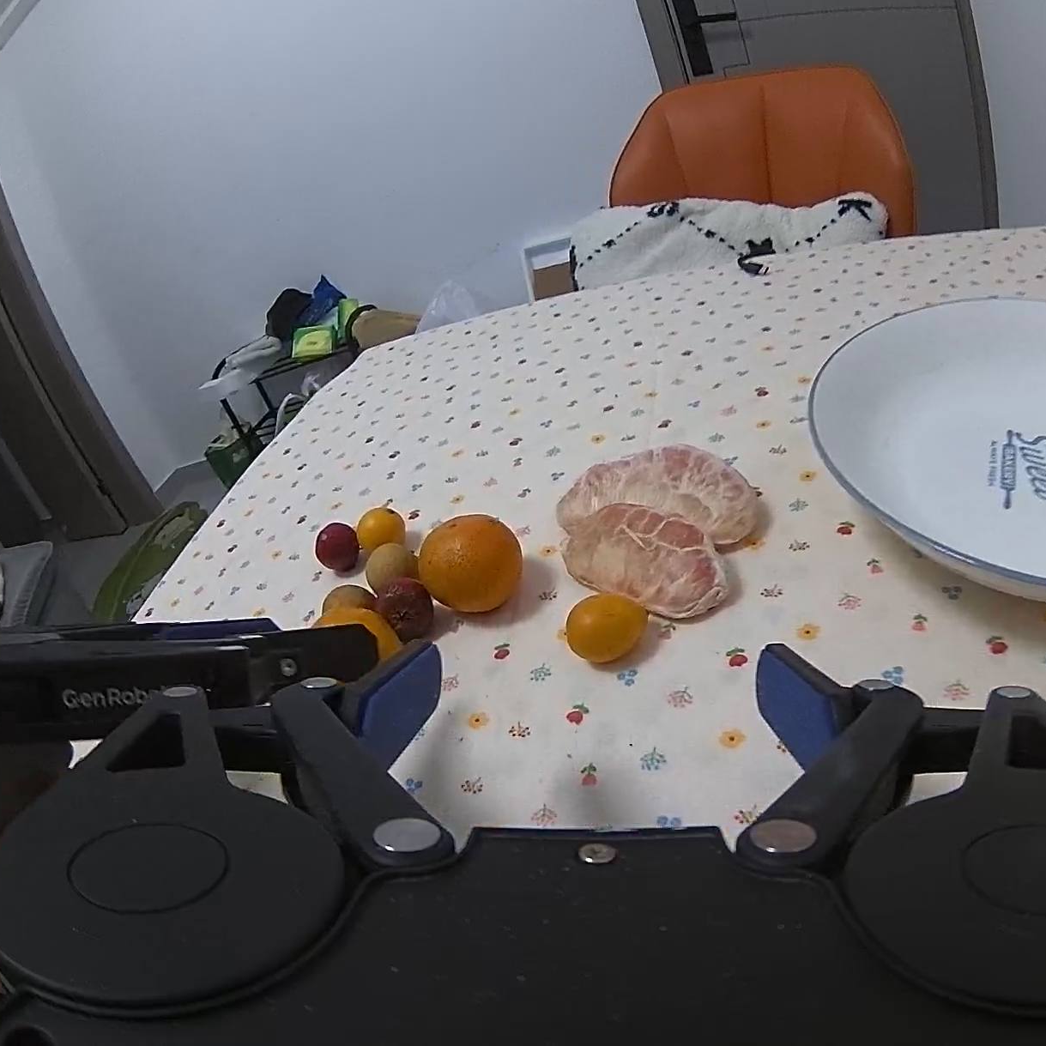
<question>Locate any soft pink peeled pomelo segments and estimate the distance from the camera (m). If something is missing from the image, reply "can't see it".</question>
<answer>column 648, row 562, 0.24 m</answer>
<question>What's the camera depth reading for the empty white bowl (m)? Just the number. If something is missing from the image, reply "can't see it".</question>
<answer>0.25</answer>
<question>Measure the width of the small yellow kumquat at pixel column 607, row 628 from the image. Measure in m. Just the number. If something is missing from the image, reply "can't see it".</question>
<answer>0.03</answer>
